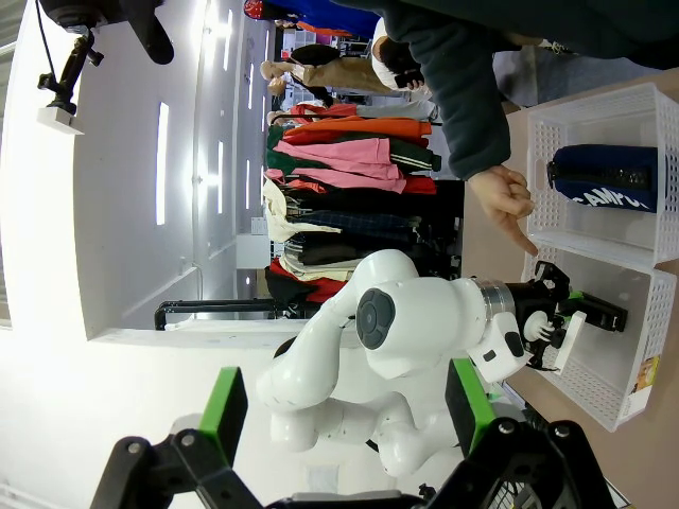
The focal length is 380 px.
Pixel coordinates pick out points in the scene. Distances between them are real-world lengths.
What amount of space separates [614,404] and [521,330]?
206 millimetres

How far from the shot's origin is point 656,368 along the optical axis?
14.29 inches

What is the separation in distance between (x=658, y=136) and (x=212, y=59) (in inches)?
206.69

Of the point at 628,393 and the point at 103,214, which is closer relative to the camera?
the point at 628,393

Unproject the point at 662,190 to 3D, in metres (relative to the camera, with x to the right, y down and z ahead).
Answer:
(0.345, -0.076, 0.305)

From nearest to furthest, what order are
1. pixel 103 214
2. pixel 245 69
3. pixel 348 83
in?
1. pixel 103 214
2. pixel 348 83
3. pixel 245 69

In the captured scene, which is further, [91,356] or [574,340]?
[91,356]

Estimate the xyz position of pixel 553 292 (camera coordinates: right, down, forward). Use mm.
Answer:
(286, 42, 463)

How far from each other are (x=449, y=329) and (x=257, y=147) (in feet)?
21.190

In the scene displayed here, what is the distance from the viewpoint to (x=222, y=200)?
5.291 metres

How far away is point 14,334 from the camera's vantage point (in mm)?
1787

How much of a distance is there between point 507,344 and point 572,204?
32.1 cm

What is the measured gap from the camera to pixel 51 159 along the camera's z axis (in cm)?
165.4

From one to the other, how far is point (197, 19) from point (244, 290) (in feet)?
12.870

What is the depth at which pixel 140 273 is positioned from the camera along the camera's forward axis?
8.748 ft

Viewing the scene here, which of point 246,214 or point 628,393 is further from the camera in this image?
point 246,214

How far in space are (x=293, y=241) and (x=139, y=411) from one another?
1371mm

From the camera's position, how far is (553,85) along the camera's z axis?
63.16 inches

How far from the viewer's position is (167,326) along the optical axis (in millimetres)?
2307

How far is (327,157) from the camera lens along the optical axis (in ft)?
6.067

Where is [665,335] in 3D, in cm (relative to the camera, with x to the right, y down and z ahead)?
(41.1, 9.4, 35.6)

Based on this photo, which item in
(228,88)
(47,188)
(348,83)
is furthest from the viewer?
(228,88)

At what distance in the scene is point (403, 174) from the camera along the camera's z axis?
1.910 m
